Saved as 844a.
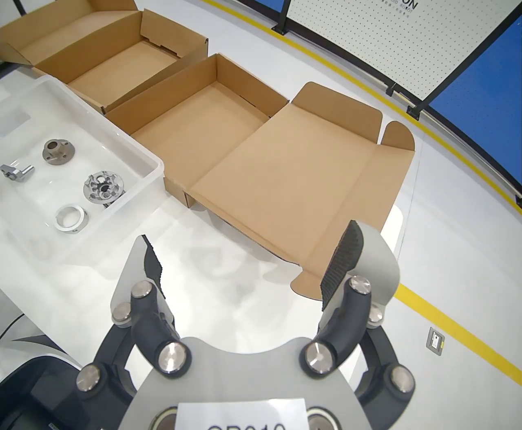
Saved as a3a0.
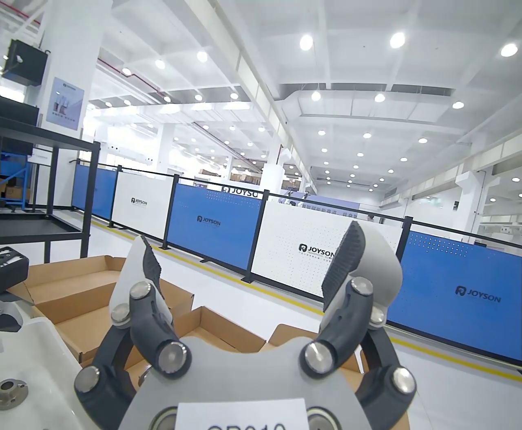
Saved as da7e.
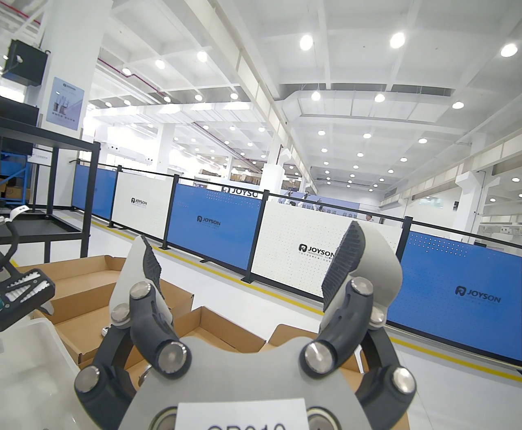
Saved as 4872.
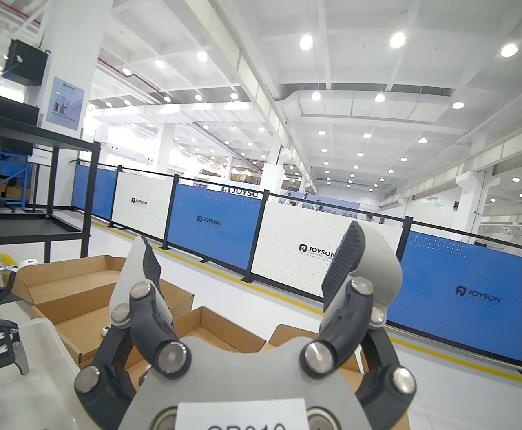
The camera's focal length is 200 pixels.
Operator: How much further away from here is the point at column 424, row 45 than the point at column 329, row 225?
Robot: Approx. 36.8 cm.
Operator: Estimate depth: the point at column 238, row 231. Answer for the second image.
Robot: Approx. 221.1 cm.
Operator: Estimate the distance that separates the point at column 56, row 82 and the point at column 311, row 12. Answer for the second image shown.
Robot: Approx. 340.6 cm.
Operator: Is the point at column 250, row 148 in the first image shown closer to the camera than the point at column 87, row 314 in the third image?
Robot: Yes.
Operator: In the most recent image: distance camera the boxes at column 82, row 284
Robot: Approx. 62.2 cm.
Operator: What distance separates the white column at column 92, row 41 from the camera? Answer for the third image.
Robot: Approx. 243.8 cm.
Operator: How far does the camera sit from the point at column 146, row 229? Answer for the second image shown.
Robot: Approx. 269.2 cm.
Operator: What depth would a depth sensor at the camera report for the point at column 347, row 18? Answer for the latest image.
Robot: Approx. 220.4 cm.
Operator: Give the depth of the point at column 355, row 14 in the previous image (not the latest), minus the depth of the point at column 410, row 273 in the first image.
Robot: 102.7 cm.
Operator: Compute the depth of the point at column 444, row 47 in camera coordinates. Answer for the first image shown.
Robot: Approx. 109.4 cm.
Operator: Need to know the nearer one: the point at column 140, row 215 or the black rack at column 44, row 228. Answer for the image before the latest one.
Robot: The black rack at column 44, row 228.
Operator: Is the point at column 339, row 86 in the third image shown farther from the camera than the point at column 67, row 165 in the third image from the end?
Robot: Yes.
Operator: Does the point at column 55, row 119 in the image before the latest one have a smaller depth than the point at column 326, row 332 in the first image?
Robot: No.
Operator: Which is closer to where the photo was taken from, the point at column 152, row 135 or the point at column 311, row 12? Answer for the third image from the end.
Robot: The point at column 311, row 12.
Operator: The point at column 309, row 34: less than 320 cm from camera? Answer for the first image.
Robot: Yes.
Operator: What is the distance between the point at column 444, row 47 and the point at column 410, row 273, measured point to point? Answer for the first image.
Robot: Approx. 152.0 cm.
